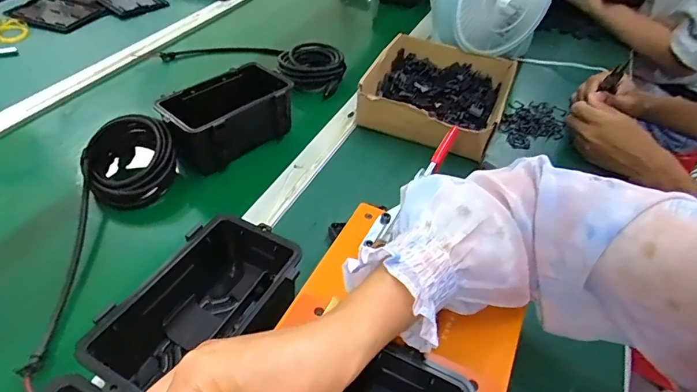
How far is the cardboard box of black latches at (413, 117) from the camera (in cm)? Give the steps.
Edge pixels: (361, 78), (500, 120)
Real span ≈ 23.4 cm
Apparent span = √((500 − 361)² + (120 − 78)²) = 145 px
Focal length ≈ 430 px
Distance from the camera = focal length × real span ÷ apparent span = 430 × 23.4 ÷ 145 = 69.4 cm
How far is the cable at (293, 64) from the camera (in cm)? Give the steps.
Edge pixels: (160, 52), (334, 92)
Real span ≈ 32.4 cm
Apparent span = √((334 − 160)² + (92 − 52)²) = 179 px
Distance from the camera = focal length × real span ÷ apparent span = 430 × 32.4 ÷ 179 = 77.8 cm
